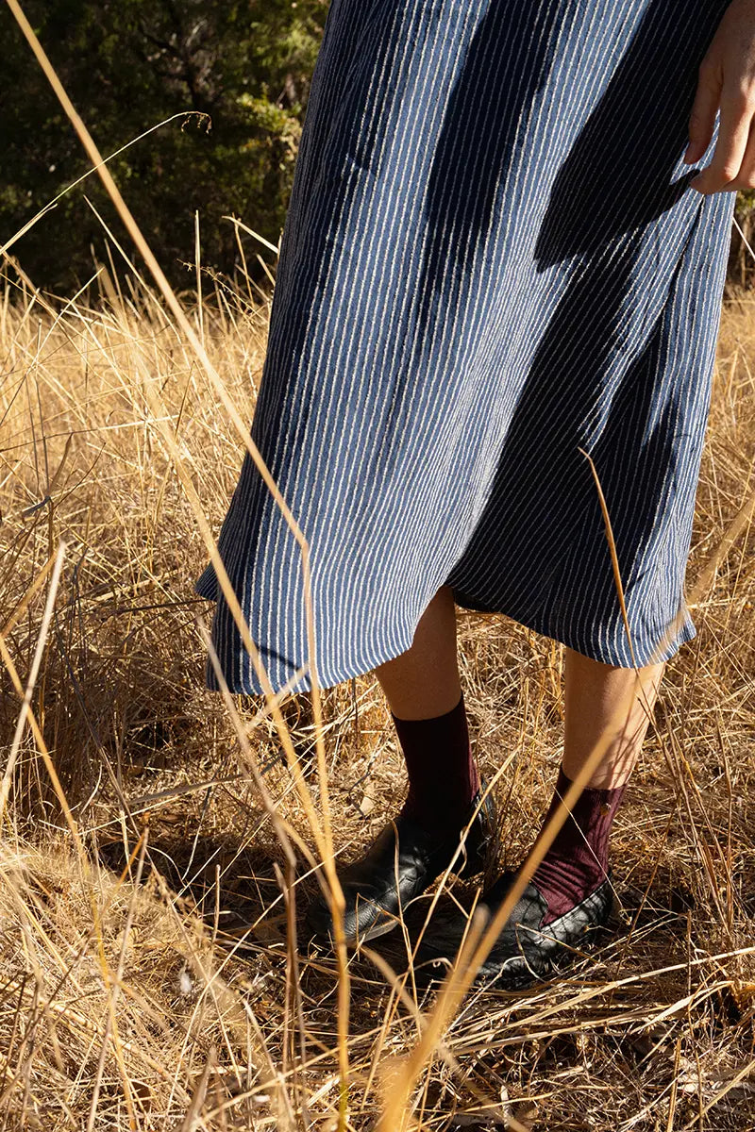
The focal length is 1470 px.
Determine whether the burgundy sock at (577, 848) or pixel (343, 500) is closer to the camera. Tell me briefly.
Of pixel (343, 500) and the burgundy sock at (577, 848), the one nearer the lens is pixel (343, 500).

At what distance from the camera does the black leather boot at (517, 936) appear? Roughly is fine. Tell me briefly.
Measured from the camera, the black leather boot at (517, 936) is 5 ft away.

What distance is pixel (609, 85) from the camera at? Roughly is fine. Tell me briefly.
Measured from the camera, pixel (609, 85) is 4 ft away.

